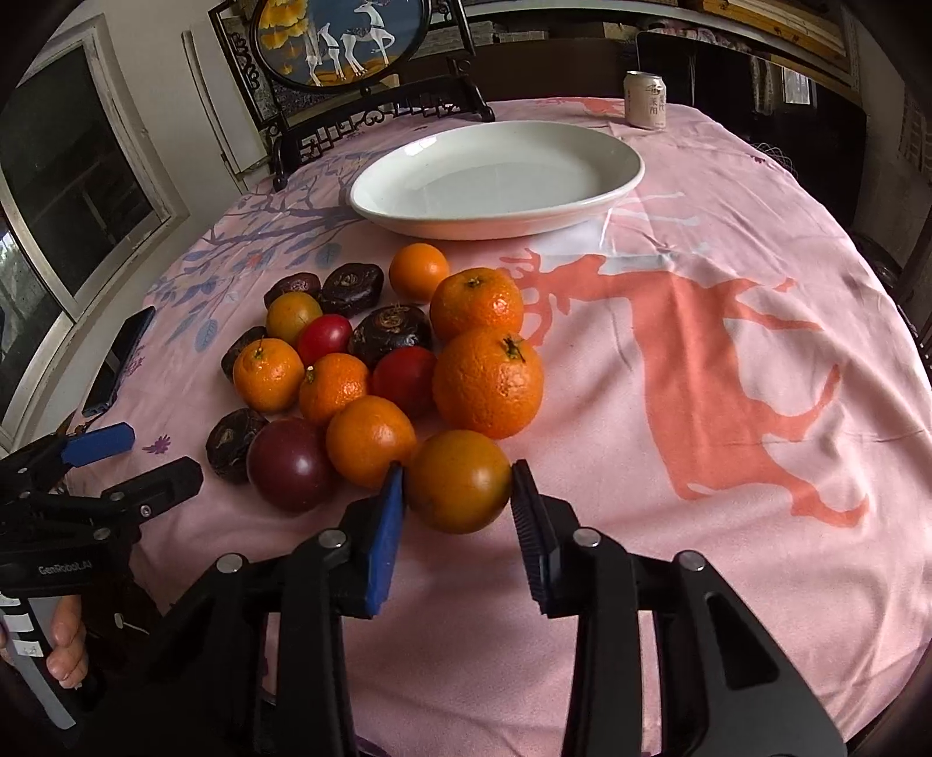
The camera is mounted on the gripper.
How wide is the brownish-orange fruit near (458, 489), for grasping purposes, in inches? 1.3 in
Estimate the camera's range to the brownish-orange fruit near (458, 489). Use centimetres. 10.3 cm
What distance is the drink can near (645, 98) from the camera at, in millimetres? 336 mm
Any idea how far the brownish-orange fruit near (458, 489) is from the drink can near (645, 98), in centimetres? 55.3 cm
